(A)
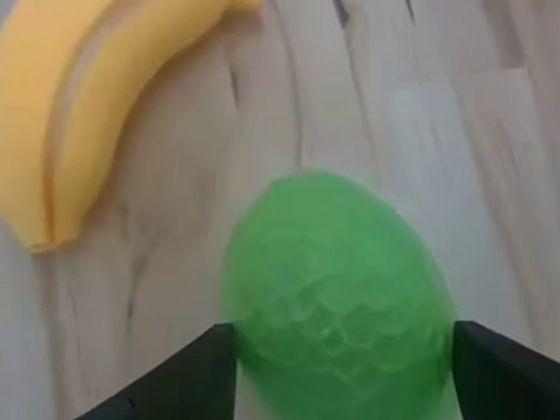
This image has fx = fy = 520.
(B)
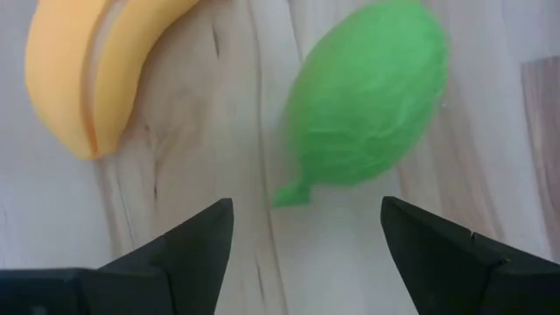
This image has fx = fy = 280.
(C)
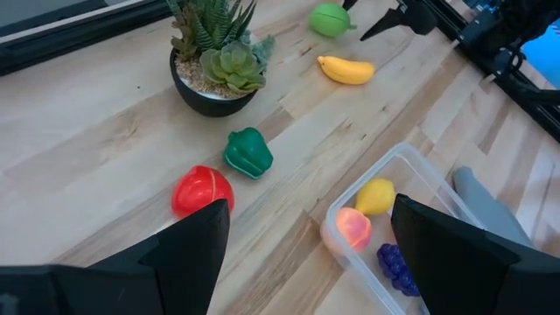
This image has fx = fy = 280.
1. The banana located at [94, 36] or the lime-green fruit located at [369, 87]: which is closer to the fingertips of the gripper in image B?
lime-green fruit
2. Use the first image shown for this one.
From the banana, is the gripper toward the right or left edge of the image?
right
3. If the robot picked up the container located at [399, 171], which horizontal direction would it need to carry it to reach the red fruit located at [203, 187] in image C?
left
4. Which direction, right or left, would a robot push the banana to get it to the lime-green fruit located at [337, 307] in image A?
right
